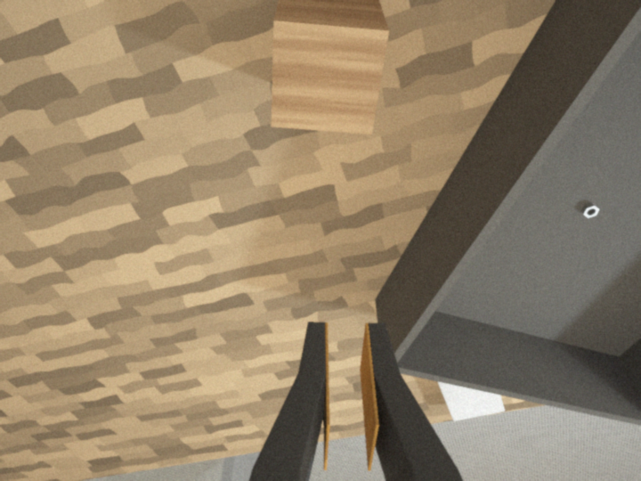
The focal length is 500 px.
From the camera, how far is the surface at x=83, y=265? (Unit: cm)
42.4 centimeters
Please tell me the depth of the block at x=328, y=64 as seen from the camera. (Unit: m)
0.257 meters
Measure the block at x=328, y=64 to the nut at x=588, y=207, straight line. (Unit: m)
0.238 meters
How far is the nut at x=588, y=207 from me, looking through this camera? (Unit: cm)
37.5 centimeters
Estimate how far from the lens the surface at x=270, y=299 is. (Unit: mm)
451 millimeters
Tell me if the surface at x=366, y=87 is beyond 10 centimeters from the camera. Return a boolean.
true
